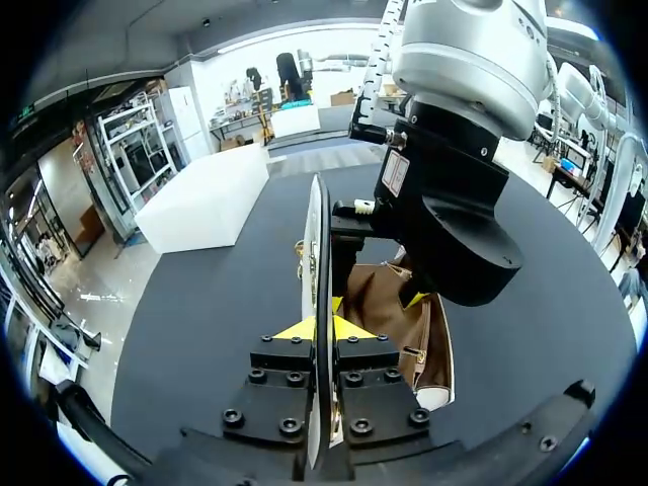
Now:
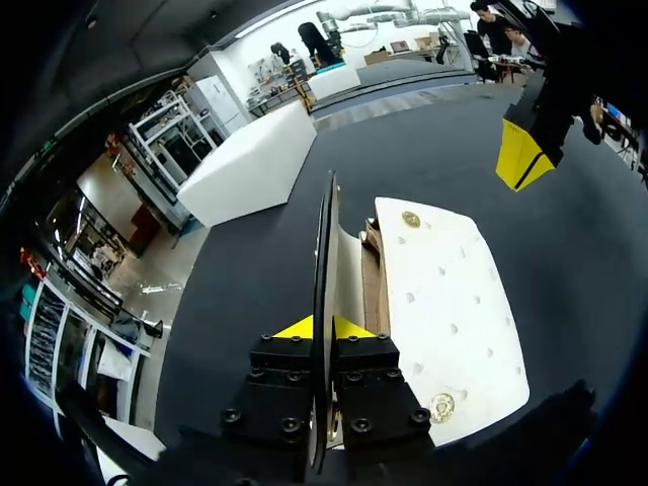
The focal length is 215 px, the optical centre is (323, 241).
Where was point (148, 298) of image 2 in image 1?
[85, 305]
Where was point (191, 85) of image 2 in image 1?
[164, 91]
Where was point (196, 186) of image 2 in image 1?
[157, 215]
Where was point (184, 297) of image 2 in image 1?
[136, 316]
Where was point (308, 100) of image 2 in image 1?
[267, 130]
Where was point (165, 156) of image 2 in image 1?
[123, 161]
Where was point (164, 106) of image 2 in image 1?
[134, 108]
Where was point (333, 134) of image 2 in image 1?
[283, 181]
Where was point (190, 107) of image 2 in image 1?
[157, 115]
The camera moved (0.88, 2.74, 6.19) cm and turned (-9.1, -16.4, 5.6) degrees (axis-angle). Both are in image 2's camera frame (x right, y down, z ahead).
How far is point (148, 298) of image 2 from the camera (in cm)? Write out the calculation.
In image 1: (85, 305)
Lens distortion: too large to triangulate
Depth ≈ 238.1 cm
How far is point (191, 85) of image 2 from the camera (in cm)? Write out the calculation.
In image 1: (164, 91)
Lens distortion: too large to triangulate
Depth ≈ 301.5 cm
